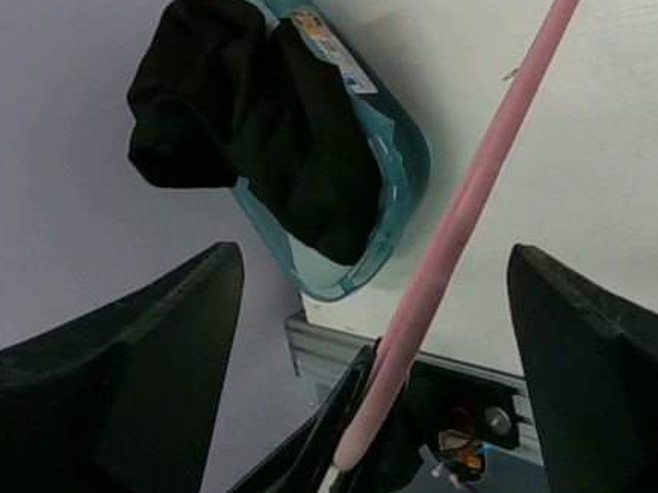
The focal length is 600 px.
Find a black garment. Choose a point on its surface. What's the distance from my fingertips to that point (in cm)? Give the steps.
Where the fingertips would meet: pixel (363, 248), depth ≈ 14.9 cm
Black garment: pixel (232, 100), depth ≈ 55.0 cm
Forward = object depth - fingertip depth = 55.0 - 14.9 = 40.1 cm
Right of the fingertips ≈ -12.9 cm
Down from the fingertips ≈ -8.6 cm
Total distance = sqrt(forward^2 + right^2 + down^2) = sqrt(40.1^2 + (-12.9)^2 + (-8.6)^2) = 43.0 cm
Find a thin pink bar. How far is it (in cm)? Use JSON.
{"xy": [394, 378], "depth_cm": 14.9}
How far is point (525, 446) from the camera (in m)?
0.590
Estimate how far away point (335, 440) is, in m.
0.162
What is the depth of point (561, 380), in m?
0.106
